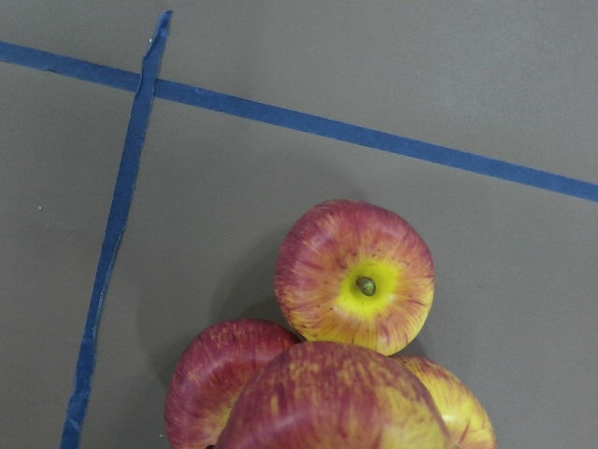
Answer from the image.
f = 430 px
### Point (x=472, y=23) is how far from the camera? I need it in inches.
9.2 inches from the camera.

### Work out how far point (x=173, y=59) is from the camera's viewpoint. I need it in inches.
I'd estimate 8.7 inches.

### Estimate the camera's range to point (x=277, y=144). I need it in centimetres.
Around 22.5 centimetres.

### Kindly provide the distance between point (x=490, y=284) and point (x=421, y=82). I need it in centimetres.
Best guess: 11.5 centimetres.

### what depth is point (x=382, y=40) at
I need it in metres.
Roughly 0.229 metres from the viewpoint.

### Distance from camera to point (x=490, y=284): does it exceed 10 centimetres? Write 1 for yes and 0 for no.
1

